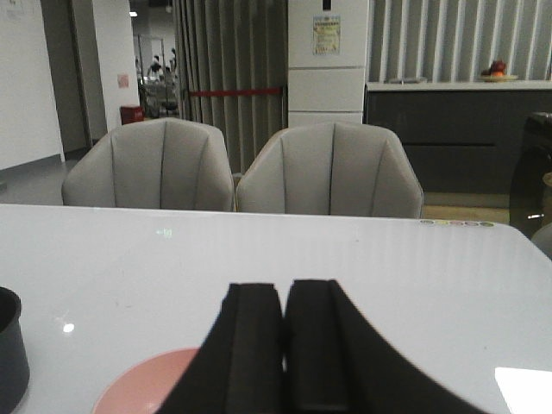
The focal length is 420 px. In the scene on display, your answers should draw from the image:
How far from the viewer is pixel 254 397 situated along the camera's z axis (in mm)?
72

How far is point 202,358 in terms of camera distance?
0.08m

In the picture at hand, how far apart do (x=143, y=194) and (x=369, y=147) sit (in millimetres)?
662

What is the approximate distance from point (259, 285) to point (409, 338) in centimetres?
43.7

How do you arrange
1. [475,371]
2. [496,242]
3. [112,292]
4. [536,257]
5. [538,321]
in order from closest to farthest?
[475,371]
[538,321]
[112,292]
[536,257]
[496,242]

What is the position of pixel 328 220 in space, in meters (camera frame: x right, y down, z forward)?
(0.113, 0.048, 0.880)

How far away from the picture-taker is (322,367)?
0.08 meters

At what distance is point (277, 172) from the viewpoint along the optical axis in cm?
116.5

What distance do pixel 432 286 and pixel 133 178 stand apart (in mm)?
921

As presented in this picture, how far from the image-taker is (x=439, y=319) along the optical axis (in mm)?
529

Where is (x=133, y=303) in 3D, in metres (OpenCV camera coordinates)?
(-0.190, 0.143, 0.577)

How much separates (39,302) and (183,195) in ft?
2.17

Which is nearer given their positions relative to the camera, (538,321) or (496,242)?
(538,321)

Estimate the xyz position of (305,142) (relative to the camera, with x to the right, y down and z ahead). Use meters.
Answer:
(0.090, -0.152, 1.185)

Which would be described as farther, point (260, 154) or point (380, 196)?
point (260, 154)

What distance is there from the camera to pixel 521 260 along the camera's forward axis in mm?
680

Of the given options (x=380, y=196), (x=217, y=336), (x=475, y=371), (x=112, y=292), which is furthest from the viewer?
(x=380, y=196)

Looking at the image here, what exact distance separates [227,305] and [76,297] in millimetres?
572

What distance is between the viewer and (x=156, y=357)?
0.38 m

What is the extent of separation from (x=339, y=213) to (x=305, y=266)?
51.5 centimetres

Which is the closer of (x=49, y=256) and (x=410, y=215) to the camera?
(x=49, y=256)

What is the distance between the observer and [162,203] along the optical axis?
1.27 m

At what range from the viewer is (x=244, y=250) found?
739 mm
